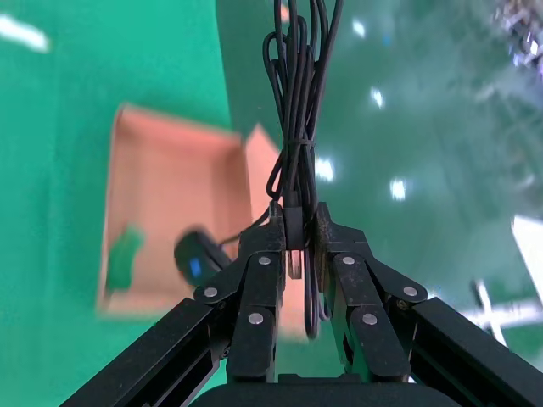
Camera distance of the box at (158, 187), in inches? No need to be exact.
That's 18 in.
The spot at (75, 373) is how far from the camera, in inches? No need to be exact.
I'd say 13 in.
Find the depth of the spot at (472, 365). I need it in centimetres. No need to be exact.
Around 8 cm.
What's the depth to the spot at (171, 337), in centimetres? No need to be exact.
Roughly 8 cm from the viewpoint.
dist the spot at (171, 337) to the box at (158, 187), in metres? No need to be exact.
0.40 m
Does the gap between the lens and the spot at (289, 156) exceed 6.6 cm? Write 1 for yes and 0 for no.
1
